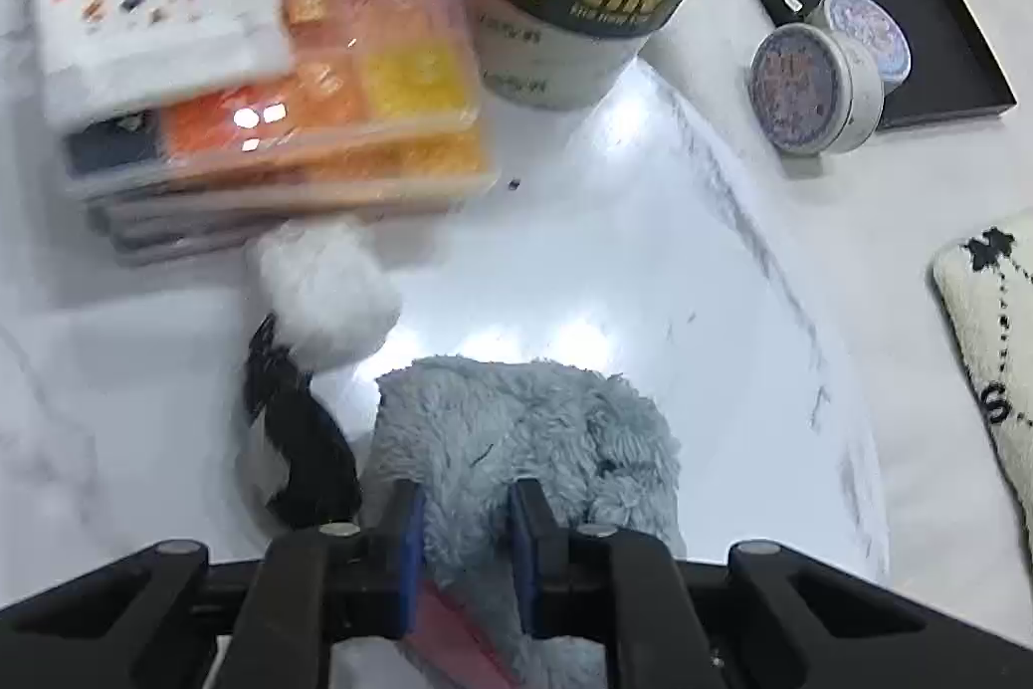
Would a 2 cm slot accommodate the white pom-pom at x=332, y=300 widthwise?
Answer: no
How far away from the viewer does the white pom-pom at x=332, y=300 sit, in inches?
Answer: 8.8 in
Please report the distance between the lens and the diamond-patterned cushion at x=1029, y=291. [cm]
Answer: 67.3 cm
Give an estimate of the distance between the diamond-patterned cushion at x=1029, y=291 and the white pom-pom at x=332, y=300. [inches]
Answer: 32.4 in
